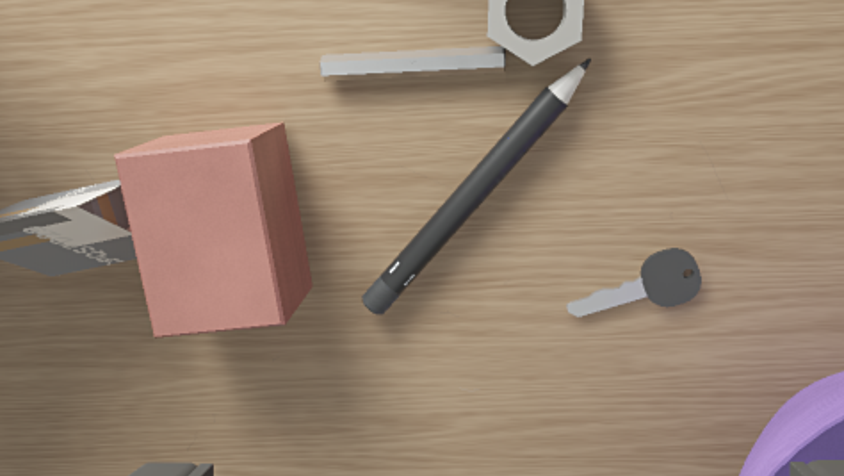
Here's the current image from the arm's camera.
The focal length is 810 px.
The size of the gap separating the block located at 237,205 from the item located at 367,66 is 2.3 cm.
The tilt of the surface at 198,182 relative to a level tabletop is 0°.
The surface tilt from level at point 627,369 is 0°.
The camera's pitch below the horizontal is 72°.
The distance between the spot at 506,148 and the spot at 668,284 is 8.2 cm.
